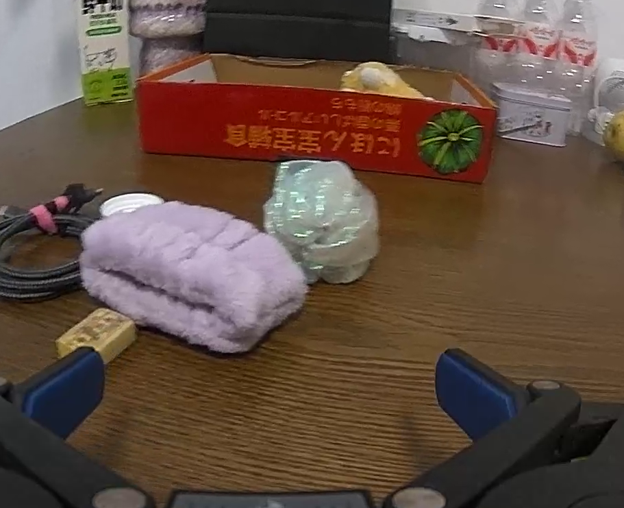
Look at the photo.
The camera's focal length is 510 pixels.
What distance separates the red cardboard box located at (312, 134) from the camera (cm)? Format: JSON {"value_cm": 44.6}
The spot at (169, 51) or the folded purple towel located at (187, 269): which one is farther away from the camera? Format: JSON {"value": "spot at (169, 51)"}
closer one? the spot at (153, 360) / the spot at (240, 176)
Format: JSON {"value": "spot at (153, 360)"}
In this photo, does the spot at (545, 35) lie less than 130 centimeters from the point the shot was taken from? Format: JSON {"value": true}
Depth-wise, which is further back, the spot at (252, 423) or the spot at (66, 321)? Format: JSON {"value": "spot at (66, 321)"}
